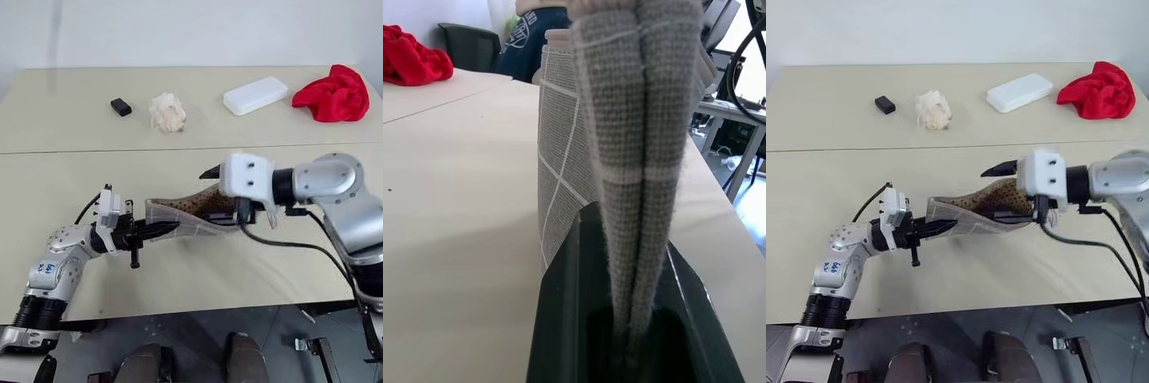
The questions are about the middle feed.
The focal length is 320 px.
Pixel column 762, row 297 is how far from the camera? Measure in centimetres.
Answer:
Roughly 18cm.
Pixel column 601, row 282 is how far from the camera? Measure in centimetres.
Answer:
Roughly 6cm.
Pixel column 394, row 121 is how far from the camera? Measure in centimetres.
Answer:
Roughly 35cm.
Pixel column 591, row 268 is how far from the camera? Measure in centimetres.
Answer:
Roughly 6cm.
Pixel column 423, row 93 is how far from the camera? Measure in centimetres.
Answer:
Roughly 48cm.
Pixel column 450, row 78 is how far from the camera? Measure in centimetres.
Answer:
Roughly 62cm.
